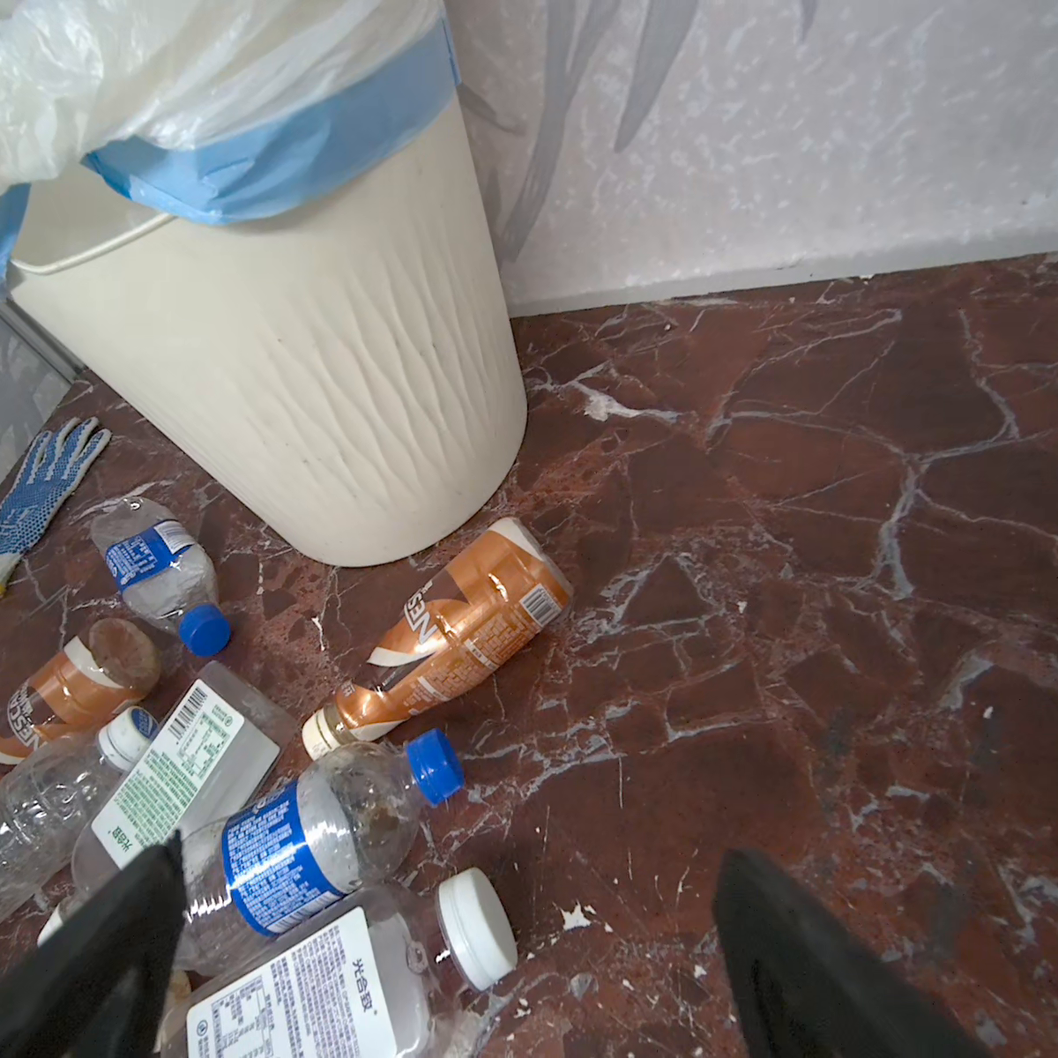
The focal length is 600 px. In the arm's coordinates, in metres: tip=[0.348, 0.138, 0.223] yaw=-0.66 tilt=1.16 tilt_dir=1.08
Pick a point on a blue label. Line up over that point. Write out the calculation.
Blue label: pixel (279, 883)
Going straight down, the gripper lands at: (616, 968)
Gap right in the image ≈ -0.138 m
Gap up in the image ≈ 0.031 m
Image right, in the arm's axes = (cos(yaw), sin(yaw)) = (cos(-0.66), sin(-0.66)) = (0.790, -0.613)
Image up, in the arm's axes = (-sin(yaw), cos(yaw)) = (0.613, 0.790)
Move = gap right · image right + gap up · image up = -0.138 · (0.790, -0.613) + 0.031 · (0.613, 0.790) = (-0.090, 0.109) m
Goal = tip + move = (0.348, 0.138) + (-0.090, 0.109) = (0.258, 0.247) m
Distance to move = √((-0.090)² + 0.109²) = 0.141 m
Lined up to begin with (within 0.02 m)? 0.141 ≥ 0.02, so no
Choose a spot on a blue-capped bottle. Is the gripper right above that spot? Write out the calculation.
Blue-capped bottle: pixel (160, 567)
Going straight down, the gripper lands at: (616, 968)
Gap right in the image ≈ -0.282 m
Gap up in the image ≈ 0.236 m
Image right, in the arm's axes = (cos(yaw), sin(yaw)) = (cos(-0.66), sin(-0.66)) = (0.790, -0.613)
Image up, in the arm's axes = (-sin(yaw), cos(yaw)) = (0.613, 0.790)
Move = gap right · image right + gap up · image up = -0.282 · (0.790, -0.613) + 0.236 · (0.613, 0.790) = (-0.078, 0.359) m
Goal = tip + move = (0.348, 0.138) + (-0.078, 0.359) = (0.270, 0.497) m
Distance to move = √((-0.078)² + 0.359²) = 0.367 m
Lined up (within 0.02 m)? 0.367 ≥ 0.02, so no
